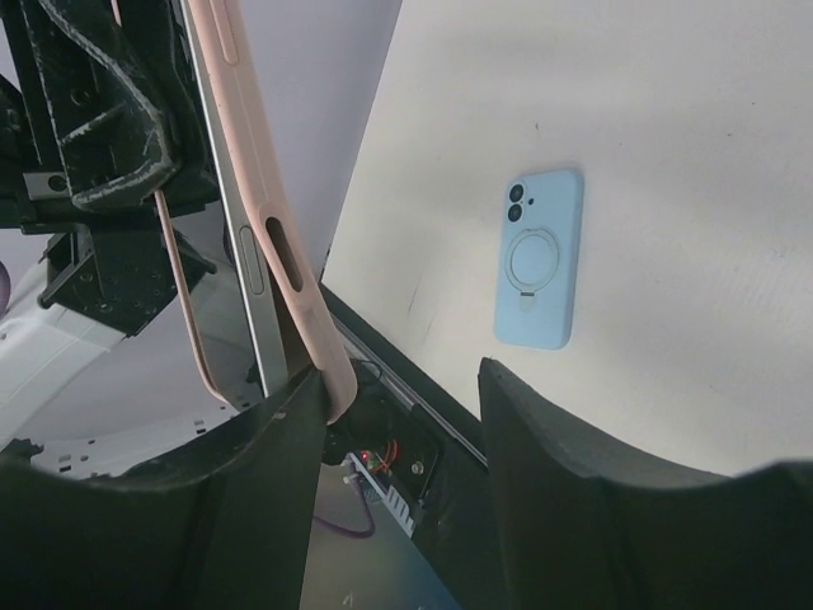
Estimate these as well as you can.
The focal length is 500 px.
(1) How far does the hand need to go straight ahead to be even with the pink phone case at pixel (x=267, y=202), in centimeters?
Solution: Roughly 1.6 cm ahead of the tips.
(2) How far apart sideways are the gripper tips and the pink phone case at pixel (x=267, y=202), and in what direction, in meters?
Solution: Probably 0.033 m left.
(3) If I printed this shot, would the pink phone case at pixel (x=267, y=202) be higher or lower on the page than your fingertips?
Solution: The pink phone case at pixel (x=267, y=202) is higher in the shot.
